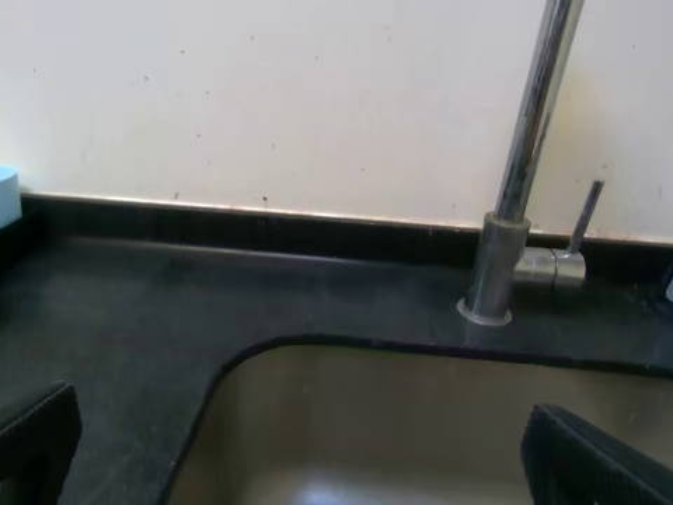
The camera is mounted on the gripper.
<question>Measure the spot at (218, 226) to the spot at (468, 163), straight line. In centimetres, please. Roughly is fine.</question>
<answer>About 27 centimetres, straight-line.</answer>
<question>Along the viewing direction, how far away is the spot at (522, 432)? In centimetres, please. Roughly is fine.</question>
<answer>41 centimetres, roughly.</answer>
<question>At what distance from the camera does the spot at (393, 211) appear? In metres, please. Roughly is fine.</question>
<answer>0.50 metres from the camera.</answer>
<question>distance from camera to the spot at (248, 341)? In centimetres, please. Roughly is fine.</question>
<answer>Approximately 36 centimetres.</answer>
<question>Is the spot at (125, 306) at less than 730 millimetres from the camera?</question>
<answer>yes</answer>
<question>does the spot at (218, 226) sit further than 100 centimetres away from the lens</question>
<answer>no</answer>
